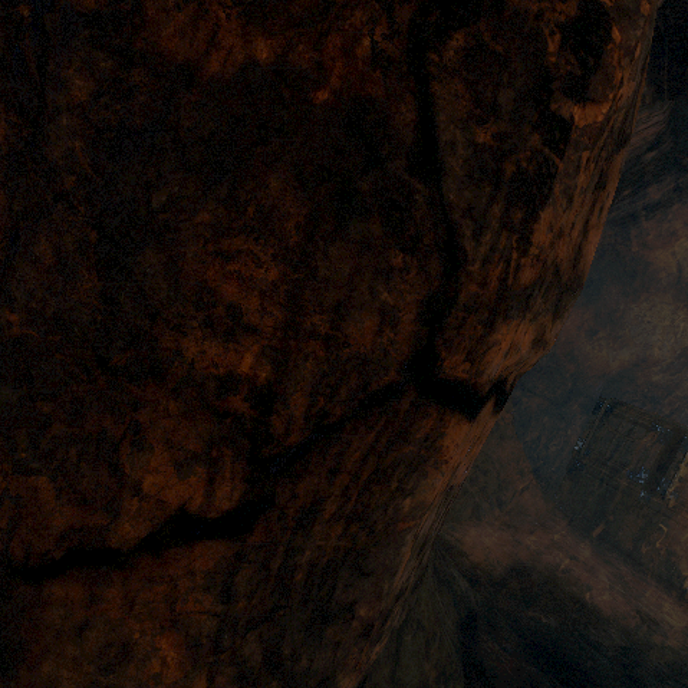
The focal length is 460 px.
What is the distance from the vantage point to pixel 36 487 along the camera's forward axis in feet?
4.31

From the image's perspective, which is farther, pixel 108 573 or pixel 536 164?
pixel 536 164

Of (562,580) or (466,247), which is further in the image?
(562,580)

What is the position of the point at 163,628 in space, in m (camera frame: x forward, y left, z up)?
(1.19, 0.49, -0.77)

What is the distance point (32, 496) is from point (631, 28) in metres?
2.22

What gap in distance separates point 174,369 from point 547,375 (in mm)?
9139

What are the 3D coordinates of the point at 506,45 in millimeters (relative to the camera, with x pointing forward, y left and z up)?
(1260, -426, 784)

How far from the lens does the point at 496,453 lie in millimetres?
5908

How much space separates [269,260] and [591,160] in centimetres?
109

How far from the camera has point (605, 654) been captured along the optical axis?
3428mm

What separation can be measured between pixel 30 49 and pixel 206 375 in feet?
3.79

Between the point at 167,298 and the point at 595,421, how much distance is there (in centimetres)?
670

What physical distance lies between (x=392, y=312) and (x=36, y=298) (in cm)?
114

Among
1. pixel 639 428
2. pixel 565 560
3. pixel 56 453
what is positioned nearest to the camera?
pixel 56 453

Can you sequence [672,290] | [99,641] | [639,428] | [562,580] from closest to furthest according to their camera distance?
[99,641], [562,580], [639,428], [672,290]

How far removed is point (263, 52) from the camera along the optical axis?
50.0 inches

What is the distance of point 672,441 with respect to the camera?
19.9 feet

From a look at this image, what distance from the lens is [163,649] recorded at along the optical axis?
1193 millimetres

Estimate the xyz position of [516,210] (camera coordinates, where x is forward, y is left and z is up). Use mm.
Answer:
(1330, -484, 373)

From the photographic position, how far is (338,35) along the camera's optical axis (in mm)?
1226

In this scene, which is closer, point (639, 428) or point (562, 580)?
point (562, 580)

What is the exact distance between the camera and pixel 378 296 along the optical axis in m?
1.25

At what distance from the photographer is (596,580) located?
4654 mm
